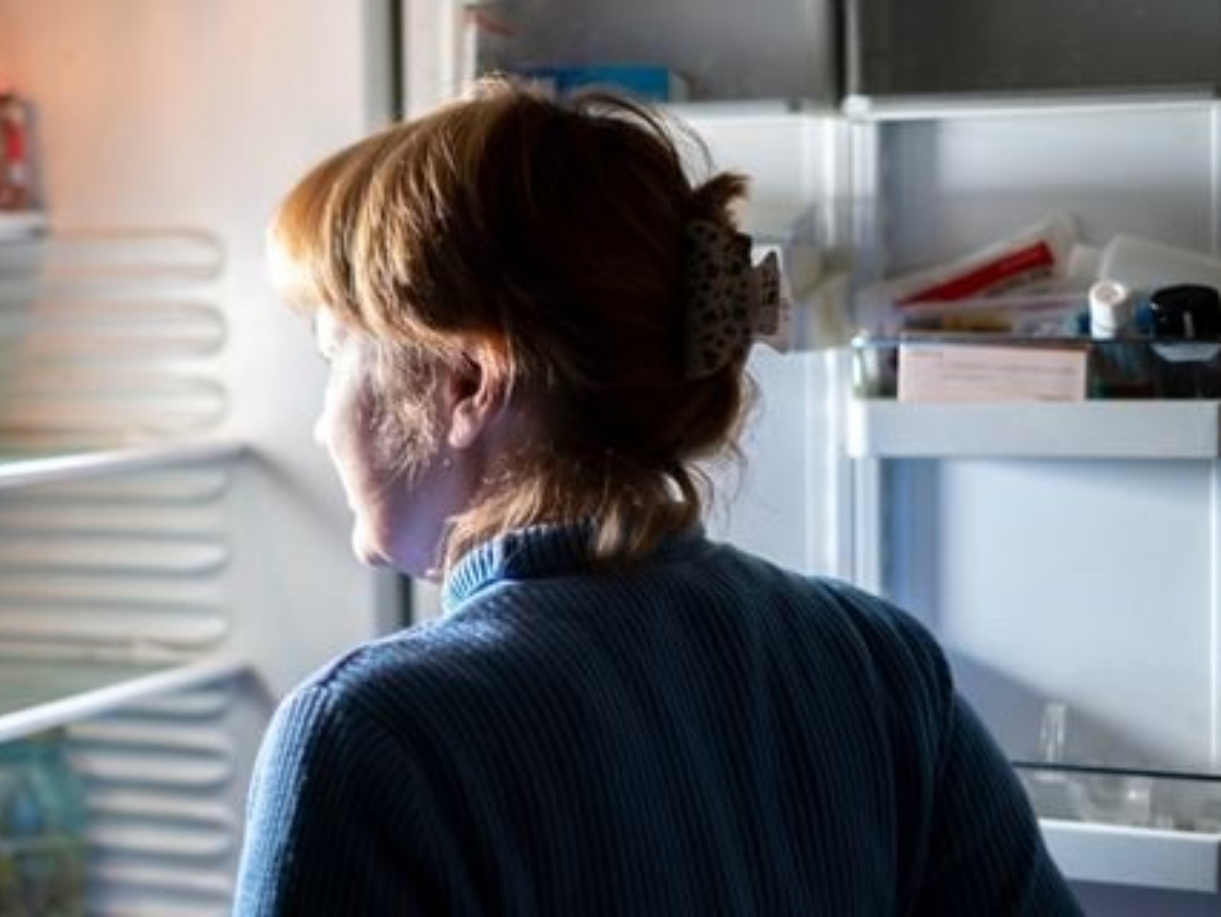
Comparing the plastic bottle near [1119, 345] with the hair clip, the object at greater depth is the plastic bottle.
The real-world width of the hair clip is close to 0.05 m.
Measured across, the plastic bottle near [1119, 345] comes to 0.03 m.
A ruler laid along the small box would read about 0.11 m.
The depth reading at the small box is 2.10 m.
